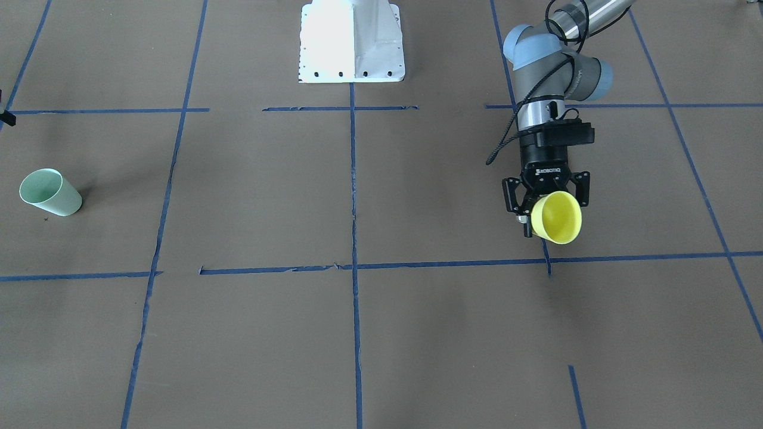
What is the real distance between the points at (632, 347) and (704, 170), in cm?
48.5
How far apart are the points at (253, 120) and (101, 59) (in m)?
0.427
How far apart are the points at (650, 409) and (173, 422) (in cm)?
84.8
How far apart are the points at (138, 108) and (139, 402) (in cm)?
64.9
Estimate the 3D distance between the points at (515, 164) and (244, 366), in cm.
71.8
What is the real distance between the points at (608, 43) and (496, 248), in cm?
71.6
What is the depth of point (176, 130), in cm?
95.1
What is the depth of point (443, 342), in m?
0.780
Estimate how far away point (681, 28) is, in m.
1.171
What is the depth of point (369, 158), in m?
0.942
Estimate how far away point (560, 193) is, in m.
0.669
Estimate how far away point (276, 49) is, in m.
1.063
